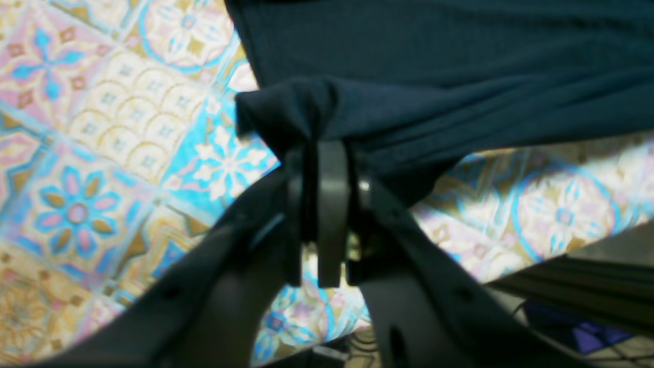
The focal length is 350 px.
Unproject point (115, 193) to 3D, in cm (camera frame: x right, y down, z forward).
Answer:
(-16.9, 0.7, 27.4)

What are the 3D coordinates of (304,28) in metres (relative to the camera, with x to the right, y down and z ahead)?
(-0.020, -0.137, 0.303)

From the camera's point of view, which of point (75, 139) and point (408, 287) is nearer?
point (408, 287)

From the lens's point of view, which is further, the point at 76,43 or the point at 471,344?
the point at 76,43

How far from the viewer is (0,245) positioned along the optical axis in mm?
265

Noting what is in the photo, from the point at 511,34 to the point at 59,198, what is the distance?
389 mm

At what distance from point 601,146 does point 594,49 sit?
0.080 metres

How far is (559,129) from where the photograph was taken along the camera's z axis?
23.7cm

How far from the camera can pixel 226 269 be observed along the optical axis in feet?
0.226

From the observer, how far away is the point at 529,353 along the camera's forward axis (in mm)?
51

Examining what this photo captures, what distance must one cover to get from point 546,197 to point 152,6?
1.226 feet

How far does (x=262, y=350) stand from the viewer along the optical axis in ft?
0.849

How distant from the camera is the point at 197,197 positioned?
0.904ft

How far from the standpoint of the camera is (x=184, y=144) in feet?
0.925

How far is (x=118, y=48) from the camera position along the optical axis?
0.293m

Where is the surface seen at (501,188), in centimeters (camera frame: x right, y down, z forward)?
(14.3, 0.4, 28.3)

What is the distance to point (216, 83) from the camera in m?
0.291

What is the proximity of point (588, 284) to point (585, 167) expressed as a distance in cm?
21.2

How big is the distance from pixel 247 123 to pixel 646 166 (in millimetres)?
341

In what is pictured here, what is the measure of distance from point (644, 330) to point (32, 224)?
0.570m

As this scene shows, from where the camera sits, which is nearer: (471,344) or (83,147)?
(471,344)
